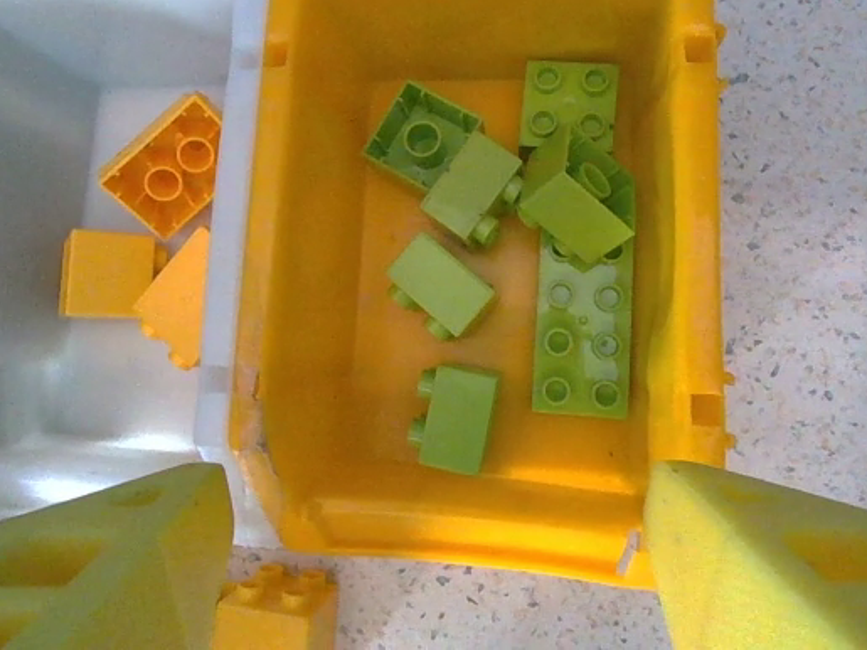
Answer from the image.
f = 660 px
The green lego at 448,435 length? Round it. Don't use digits. three centimetres
How wide must the gripper open to fit around the green lego at 448,435? Round it. Don't use digits. two centimetres
Distance of the yellow-orange lego at 273,612 from the lens? Round it. Don't use digits. twenty-one centimetres
